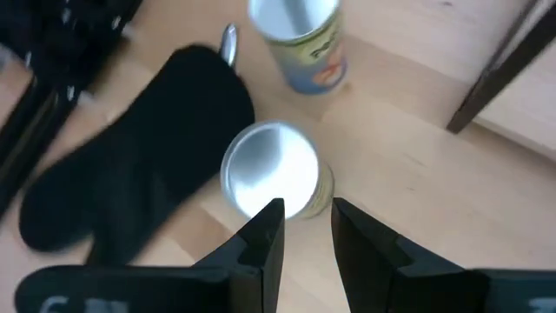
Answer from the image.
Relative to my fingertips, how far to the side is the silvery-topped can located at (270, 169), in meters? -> left: 0.017
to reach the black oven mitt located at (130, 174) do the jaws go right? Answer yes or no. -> no
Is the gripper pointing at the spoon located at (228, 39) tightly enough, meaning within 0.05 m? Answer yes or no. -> no
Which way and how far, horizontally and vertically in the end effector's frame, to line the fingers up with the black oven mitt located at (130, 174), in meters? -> left: 0.178, down: 0.067
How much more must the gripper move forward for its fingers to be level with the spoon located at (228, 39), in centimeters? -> 25.6
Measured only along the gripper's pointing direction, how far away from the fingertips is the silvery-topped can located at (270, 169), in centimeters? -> 6.9
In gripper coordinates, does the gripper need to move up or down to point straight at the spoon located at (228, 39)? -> up
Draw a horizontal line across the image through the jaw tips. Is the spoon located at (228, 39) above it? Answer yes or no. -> yes
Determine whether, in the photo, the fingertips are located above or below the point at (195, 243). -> above
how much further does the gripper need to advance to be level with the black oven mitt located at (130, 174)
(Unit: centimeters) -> 19.1
